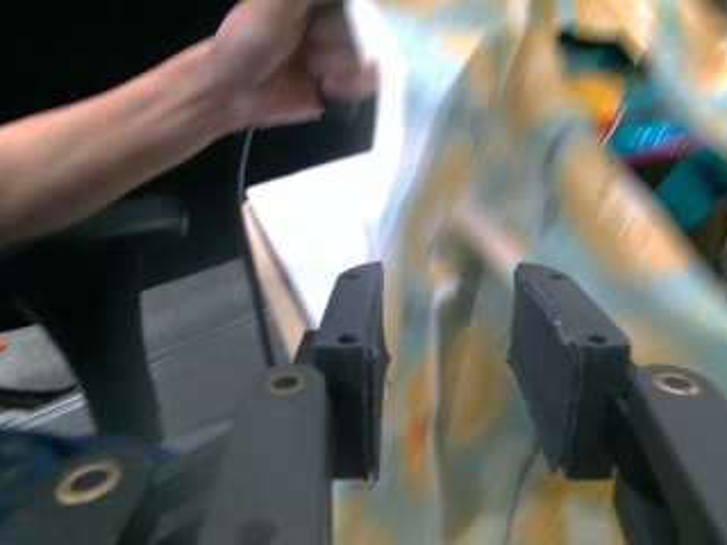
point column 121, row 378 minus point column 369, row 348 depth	17.8 in.
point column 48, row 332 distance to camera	19.3 in.
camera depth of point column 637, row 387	2.7 in.
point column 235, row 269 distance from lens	73.4 in.
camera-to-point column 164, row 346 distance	62.1 in.
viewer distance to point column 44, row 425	55.1 in.
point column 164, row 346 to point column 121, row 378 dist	43.8 in.
